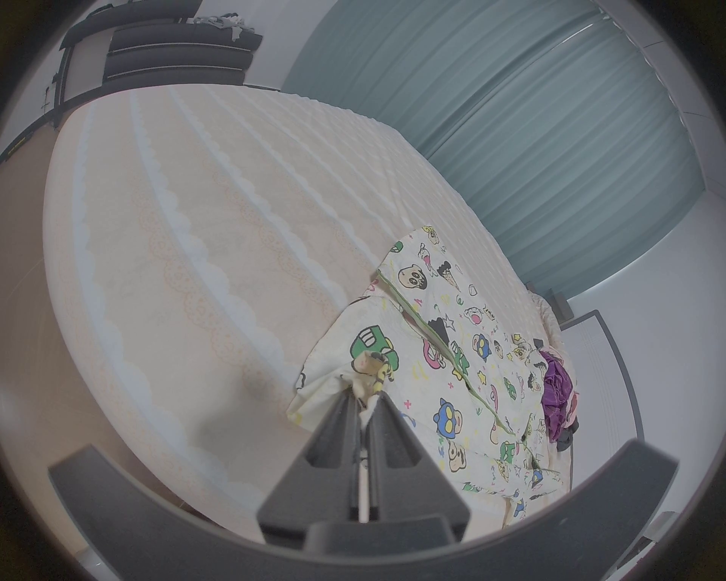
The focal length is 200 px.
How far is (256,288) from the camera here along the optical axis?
130mm

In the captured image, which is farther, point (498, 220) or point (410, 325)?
point (498, 220)

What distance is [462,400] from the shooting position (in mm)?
197

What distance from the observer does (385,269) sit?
0.221 m

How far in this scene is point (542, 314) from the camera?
102.5 cm

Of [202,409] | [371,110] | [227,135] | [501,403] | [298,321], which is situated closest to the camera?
[202,409]

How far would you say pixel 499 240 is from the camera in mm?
1340

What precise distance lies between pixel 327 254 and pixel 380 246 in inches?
3.48

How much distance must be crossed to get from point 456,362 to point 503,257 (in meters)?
1.068

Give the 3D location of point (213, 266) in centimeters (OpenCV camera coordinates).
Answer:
(-10.3, -1.7, 11.6)

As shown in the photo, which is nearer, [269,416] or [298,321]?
[269,416]

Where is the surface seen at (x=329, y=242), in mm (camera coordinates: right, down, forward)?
(-33, -50, 199)

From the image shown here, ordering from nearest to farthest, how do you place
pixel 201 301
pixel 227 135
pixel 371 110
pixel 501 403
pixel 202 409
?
pixel 202 409 < pixel 201 301 < pixel 227 135 < pixel 501 403 < pixel 371 110

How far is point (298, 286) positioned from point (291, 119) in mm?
388

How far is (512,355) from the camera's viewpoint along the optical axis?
1.193ft

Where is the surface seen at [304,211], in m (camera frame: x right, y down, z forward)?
(-0.062, -0.085, 0.199)

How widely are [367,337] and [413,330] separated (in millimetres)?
64

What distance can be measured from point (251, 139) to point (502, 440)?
571 millimetres

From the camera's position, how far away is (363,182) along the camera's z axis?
325mm

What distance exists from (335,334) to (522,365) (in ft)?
1.549

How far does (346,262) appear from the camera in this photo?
201 mm

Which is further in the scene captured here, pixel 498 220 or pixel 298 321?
pixel 498 220

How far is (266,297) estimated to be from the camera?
13.2 cm
